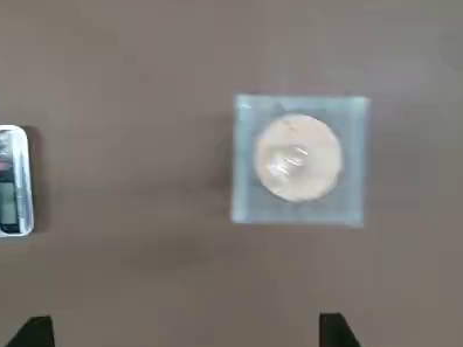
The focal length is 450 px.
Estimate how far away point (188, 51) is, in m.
0.576
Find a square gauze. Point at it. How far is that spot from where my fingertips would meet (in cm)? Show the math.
Where the fingertips would meet: at (190, 318), depth ≈ 15.6 cm
Square gauze: at (249, 159), depth ≈ 44.8 cm
Ahead = object depth - fingertip depth = 44.8 - 15.6 = 29.2 cm
Right of the fingertips ≈ 4.2 cm
Down from the fingertips ≈ -5.5 cm
Straight-line distance = sqrt(ahead^2 + right^2 + down^2) = sqrt(29.2^2 + 4.2^2 + (-5.5)^2) = 30.0 cm
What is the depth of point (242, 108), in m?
0.452
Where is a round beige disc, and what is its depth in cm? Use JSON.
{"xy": [319, 137], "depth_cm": 43.3}
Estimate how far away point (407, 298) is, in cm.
55.9
